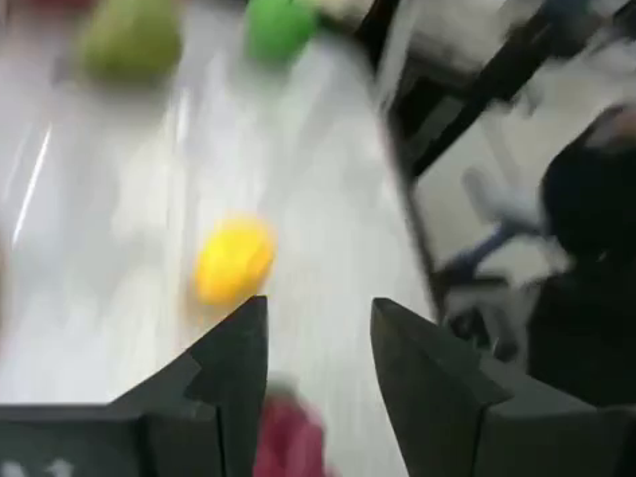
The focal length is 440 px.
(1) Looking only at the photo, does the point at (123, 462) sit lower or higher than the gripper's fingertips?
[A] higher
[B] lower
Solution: [B]
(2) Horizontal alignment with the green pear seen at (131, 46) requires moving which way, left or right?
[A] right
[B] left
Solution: [B]
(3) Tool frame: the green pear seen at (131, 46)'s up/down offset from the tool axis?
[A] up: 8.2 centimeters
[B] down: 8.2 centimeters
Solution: [A]
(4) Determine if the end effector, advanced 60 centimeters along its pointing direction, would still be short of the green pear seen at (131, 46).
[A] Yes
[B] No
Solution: [B]
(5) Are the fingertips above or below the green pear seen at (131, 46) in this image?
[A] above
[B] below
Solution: [B]
